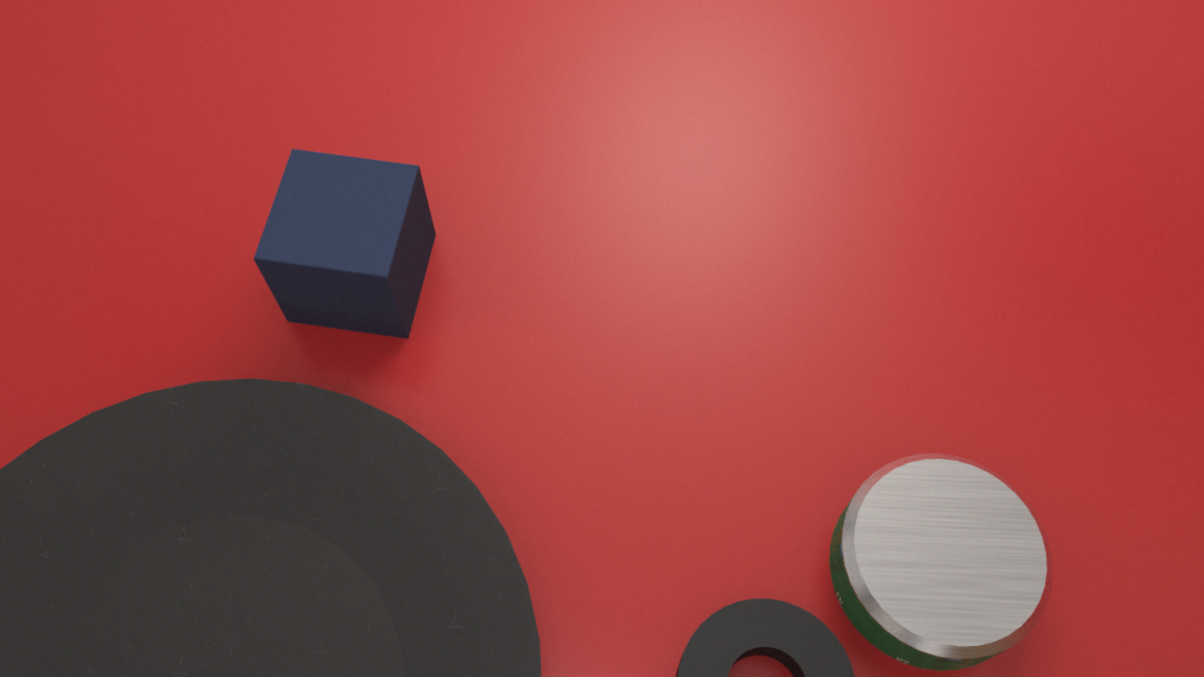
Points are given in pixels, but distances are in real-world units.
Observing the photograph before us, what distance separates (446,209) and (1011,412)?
29.1 centimetres

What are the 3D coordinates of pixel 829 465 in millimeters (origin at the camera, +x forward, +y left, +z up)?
(482, -103, -58)

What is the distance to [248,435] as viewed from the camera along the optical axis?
0.470 m

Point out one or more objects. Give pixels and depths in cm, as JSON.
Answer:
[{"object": "can", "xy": [940, 562], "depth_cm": 42.7}]

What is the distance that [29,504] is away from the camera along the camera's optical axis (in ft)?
1.484

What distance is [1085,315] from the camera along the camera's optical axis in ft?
1.699

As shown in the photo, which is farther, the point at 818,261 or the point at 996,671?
the point at 818,261

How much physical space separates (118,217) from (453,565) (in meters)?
0.258

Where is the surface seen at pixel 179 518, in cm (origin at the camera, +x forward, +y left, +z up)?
(46.3, 18.4, -7.8)

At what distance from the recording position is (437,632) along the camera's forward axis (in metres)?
0.438

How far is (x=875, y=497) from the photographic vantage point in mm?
439

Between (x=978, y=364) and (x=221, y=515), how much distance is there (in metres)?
0.353

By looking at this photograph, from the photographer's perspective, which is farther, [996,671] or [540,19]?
[540,19]

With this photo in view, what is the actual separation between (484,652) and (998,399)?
0.857 ft

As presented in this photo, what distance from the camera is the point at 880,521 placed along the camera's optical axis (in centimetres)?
43.4

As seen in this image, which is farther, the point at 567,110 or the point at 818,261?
the point at 567,110

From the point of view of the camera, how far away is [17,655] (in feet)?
1.430

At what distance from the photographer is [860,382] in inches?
19.71
